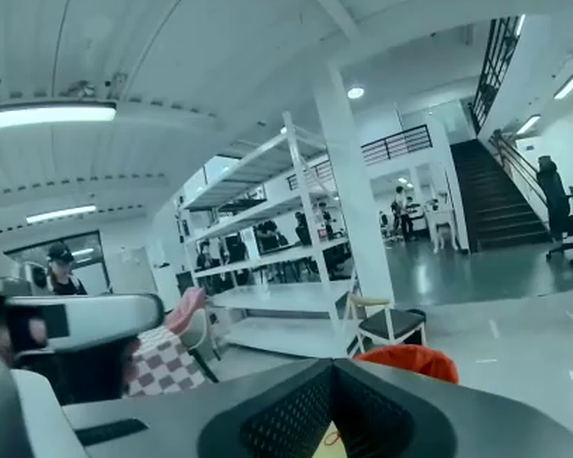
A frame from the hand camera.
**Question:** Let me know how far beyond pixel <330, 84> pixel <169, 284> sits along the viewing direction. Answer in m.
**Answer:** 2.87

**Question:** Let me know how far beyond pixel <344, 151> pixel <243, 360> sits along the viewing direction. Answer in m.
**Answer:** 0.38

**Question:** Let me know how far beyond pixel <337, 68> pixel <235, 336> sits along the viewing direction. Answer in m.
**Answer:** 0.65

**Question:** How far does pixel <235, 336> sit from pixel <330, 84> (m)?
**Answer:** 2.75

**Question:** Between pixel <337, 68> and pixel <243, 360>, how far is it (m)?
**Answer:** 3.00

